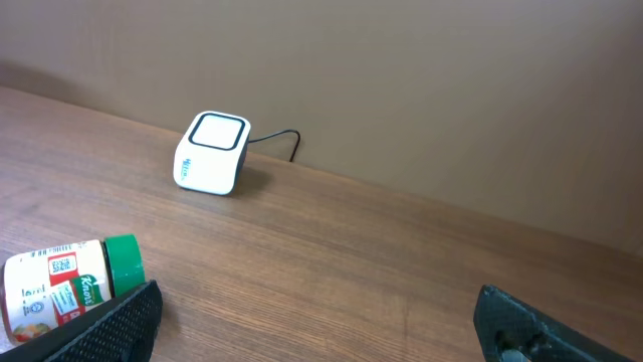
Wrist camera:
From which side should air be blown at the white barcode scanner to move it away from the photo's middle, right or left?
Right
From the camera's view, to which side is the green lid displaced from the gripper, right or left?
Left
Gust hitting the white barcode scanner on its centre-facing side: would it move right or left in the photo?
Left
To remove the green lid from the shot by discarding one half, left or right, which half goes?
Left
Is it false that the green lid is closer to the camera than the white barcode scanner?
No
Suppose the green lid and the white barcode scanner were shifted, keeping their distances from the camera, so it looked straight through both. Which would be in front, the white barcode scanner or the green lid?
The green lid
